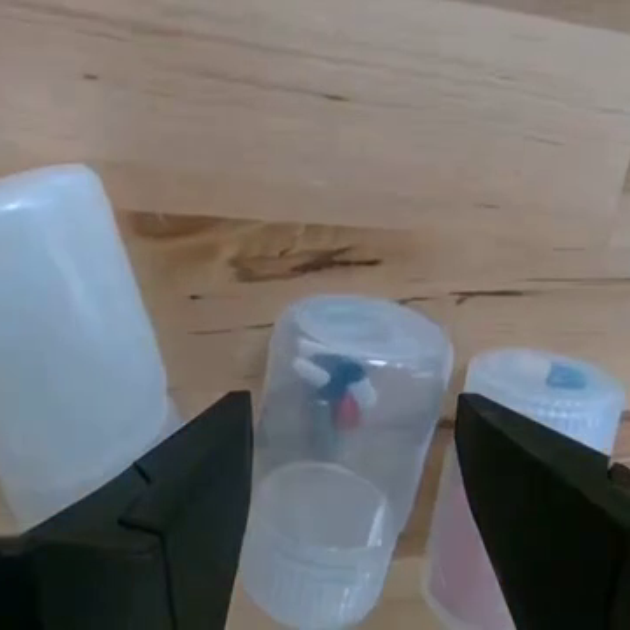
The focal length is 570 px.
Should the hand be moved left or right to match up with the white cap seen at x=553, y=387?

right

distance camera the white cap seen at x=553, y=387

0.122 m

